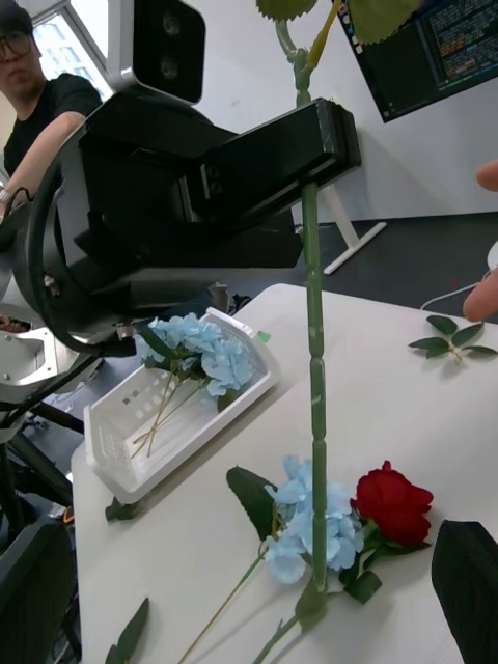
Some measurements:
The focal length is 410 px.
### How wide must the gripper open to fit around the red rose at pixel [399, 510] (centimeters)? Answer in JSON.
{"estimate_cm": 5.4}

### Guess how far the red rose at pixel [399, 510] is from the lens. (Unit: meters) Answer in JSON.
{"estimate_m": 0.401}

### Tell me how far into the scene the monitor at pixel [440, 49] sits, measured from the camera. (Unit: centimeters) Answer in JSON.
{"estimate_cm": 148.3}

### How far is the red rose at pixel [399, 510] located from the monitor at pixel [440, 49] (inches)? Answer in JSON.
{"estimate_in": 68.0}

